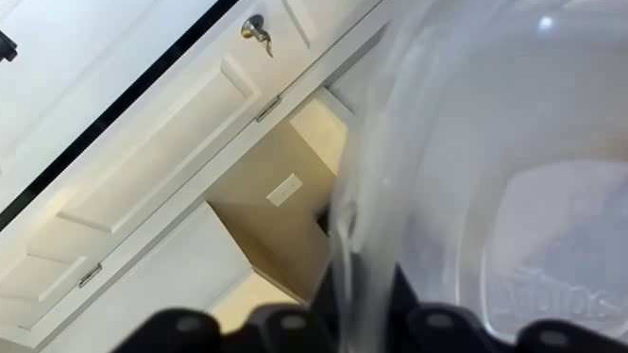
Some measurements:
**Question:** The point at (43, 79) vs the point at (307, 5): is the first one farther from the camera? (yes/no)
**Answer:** No.

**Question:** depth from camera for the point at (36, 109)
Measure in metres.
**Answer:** 1.57 m.

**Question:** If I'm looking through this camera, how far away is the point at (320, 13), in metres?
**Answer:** 1.86 m.

